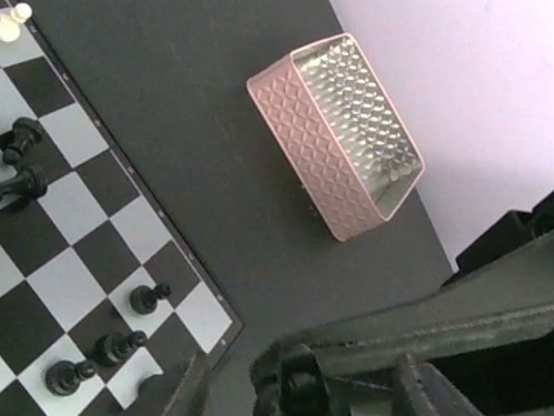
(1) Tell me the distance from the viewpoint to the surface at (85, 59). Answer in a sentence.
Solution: The surface at (85, 59) appears at a camera distance of 38.8 cm.
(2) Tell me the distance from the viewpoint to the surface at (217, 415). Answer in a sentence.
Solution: The surface at (217, 415) appears at a camera distance of 35.7 cm.
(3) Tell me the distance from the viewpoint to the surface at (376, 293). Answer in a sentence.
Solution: The surface at (376, 293) appears at a camera distance of 56.5 cm.
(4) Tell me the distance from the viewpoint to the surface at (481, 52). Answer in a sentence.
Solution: The surface at (481, 52) appears at a camera distance of 73.5 cm.
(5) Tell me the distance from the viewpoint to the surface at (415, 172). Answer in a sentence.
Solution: The surface at (415, 172) appears at a camera distance of 65.3 cm.
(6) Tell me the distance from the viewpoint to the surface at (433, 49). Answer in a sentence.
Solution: The surface at (433, 49) appears at a camera distance of 76.5 cm.
